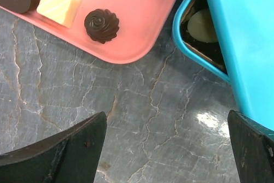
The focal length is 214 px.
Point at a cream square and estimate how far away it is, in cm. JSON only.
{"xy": [58, 6], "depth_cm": 17.2}
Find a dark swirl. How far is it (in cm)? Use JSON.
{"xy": [101, 25], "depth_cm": 17.3}
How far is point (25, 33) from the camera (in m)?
0.19
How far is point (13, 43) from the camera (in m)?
0.20
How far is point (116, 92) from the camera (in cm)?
20.4
